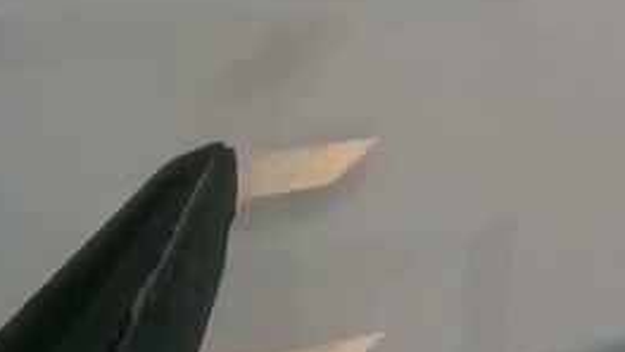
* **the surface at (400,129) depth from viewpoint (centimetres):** 66.0
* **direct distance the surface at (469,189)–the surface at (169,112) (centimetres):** 27.9
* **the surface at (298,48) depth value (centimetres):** 59.5
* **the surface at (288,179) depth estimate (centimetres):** 66.1
